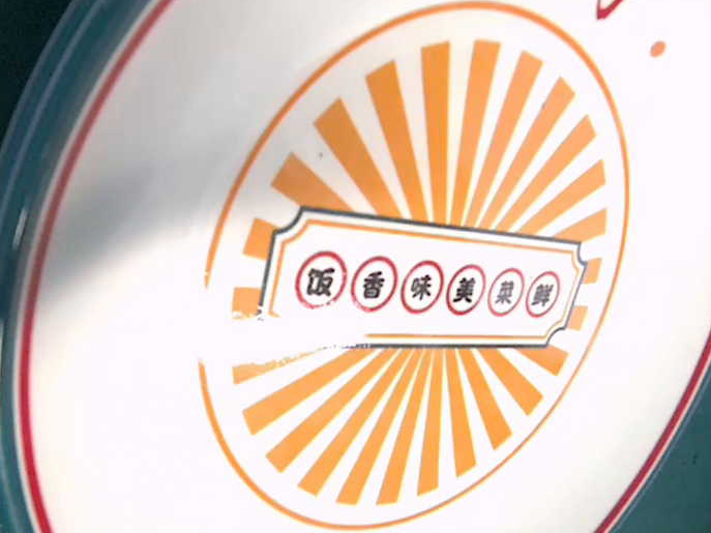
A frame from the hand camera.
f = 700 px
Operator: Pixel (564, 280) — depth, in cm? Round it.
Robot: 18 centimetres
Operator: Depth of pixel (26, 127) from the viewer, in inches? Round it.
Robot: 4 inches
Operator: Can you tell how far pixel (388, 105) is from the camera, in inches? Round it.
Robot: 5 inches
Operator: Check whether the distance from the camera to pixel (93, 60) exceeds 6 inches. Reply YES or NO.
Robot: NO
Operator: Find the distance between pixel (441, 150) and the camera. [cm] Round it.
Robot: 15 centimetres
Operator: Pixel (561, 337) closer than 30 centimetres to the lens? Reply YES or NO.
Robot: YES
